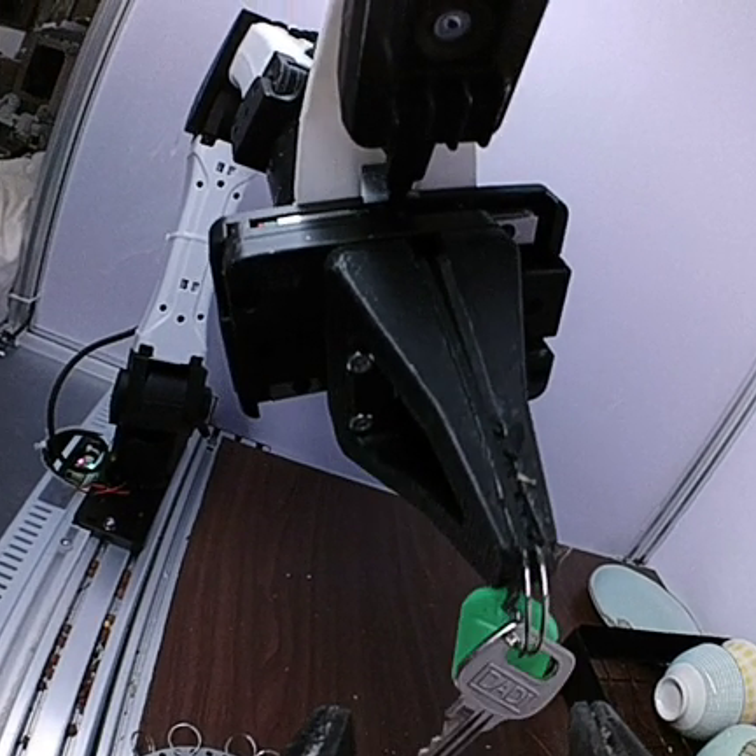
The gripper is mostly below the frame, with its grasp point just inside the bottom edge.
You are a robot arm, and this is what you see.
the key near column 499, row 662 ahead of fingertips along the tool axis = 0.019 metres
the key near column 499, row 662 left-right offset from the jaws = 0.008 metres to the right
